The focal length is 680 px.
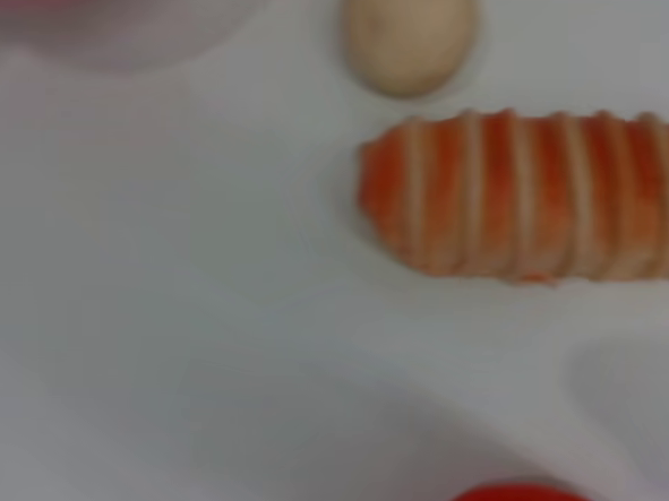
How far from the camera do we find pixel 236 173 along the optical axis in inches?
11.59

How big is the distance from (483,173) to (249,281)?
102 mm

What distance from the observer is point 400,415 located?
255 millimetres

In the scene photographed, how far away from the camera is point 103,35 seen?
325mm

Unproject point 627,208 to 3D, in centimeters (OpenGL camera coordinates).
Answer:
(9.7, 1.4, -22.8)

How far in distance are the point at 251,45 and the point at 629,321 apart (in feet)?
0.67

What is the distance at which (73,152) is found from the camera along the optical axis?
0.30 metres

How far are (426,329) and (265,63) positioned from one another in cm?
14.3

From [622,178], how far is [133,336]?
18.8 centimetres

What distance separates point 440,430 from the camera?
253 millimetres

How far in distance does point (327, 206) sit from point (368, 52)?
0.214 ft

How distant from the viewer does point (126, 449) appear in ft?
0.84

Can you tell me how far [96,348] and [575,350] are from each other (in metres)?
0.18

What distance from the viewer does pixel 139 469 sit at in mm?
252

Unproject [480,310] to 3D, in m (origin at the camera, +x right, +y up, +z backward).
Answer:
(0.057, -0.024, -0.269)

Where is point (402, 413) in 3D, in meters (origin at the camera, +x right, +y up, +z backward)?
(0.025, -0.061, -0.255)

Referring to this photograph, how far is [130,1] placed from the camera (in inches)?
13.09

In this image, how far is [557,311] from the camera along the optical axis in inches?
10.54
